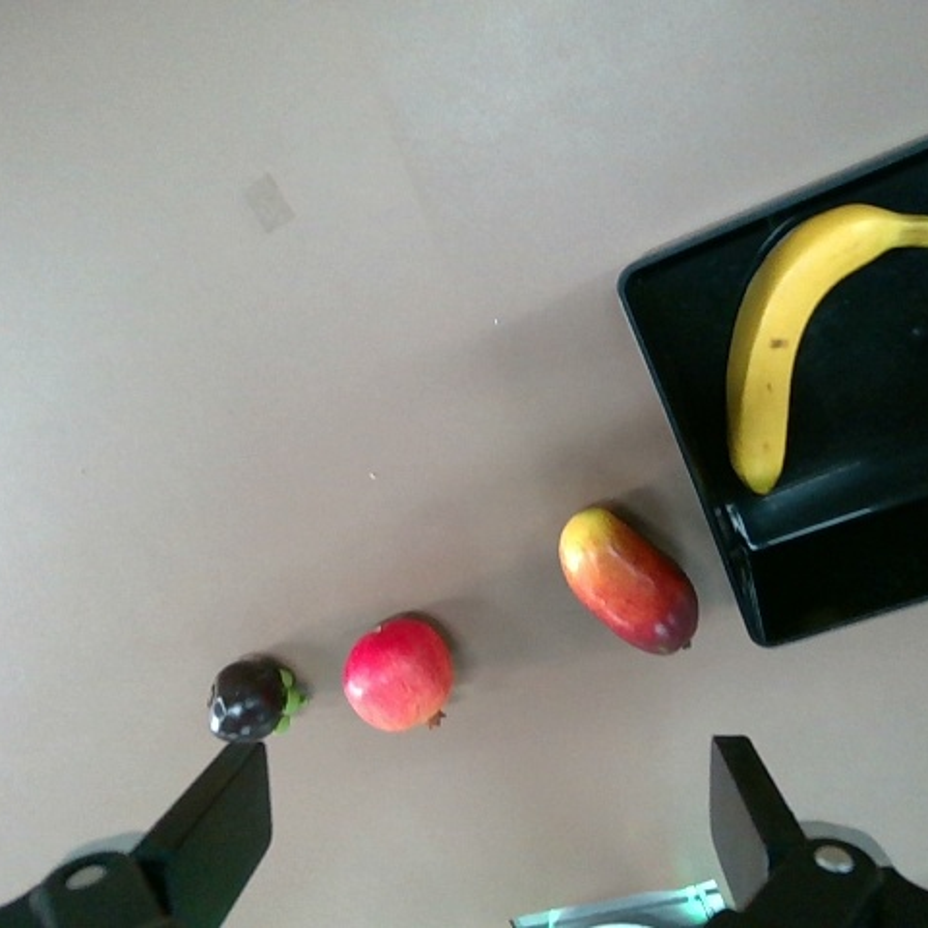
gripper to the banana seen at column 838, row 240: go left or go right? right
